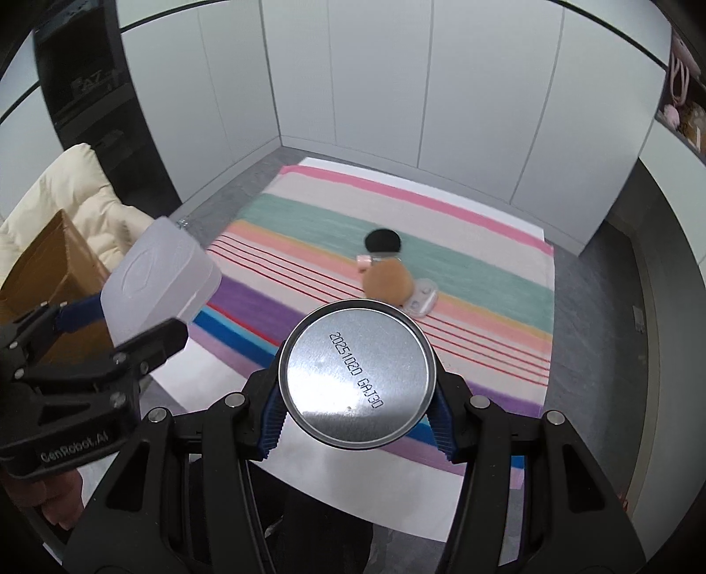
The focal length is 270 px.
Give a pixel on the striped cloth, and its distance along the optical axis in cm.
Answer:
(485, 273), 38.3 cm

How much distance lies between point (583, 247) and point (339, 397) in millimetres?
1389

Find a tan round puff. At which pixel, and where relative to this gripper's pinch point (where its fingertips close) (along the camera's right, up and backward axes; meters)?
(388, 278), offset (0.043, 0.036, -0.213)

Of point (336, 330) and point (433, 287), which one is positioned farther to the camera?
point (433, 287)

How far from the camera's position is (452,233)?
43.3 cm

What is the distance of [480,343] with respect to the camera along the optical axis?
1.045 ft

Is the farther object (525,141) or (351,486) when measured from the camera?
(525,141)

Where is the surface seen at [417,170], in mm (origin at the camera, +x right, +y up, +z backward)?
(308, 523, -1218)

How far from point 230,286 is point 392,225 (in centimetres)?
27.5

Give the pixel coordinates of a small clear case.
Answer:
(422, 300)

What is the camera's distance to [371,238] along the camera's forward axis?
41.7 centimetres

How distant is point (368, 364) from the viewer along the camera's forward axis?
0.301 feet

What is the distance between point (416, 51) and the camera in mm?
763

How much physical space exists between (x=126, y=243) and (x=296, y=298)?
1.411 ft

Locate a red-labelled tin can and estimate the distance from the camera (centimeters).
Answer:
[356, 372], 9.1 centimeters

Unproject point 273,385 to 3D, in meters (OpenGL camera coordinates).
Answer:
(-0.028, -0.037, -0.086)

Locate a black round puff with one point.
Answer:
(383, 241)

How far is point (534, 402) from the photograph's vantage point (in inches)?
10.41

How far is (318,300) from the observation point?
0.36 m

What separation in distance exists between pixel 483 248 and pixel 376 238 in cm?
18.0

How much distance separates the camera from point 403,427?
0.08 m

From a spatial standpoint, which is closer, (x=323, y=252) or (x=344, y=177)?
(x=323, y=252)
